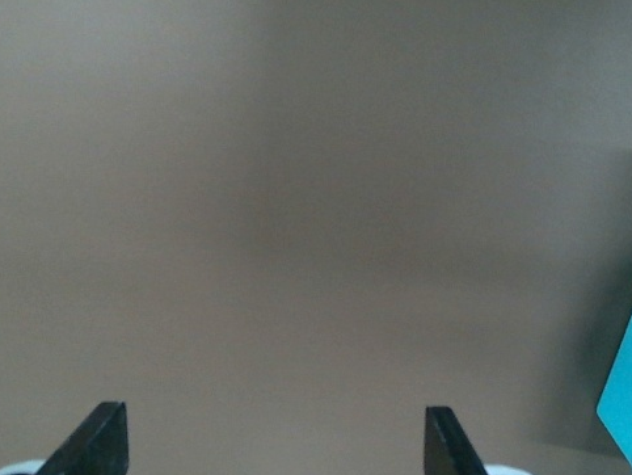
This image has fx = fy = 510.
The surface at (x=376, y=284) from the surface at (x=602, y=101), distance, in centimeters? My estimate is 28.4 cm.
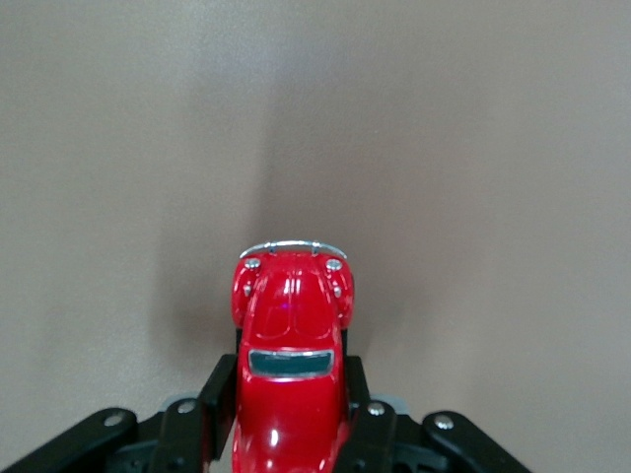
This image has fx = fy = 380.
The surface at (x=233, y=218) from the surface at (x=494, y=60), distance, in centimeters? My estimate is 13.9 cm.
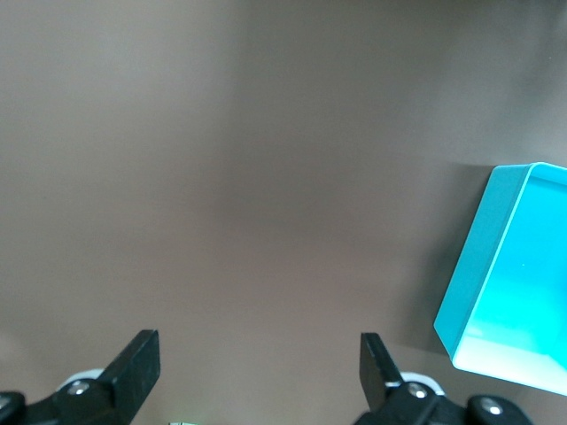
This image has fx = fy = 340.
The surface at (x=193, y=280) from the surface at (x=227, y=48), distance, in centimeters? My estimate is 38.1 cm.
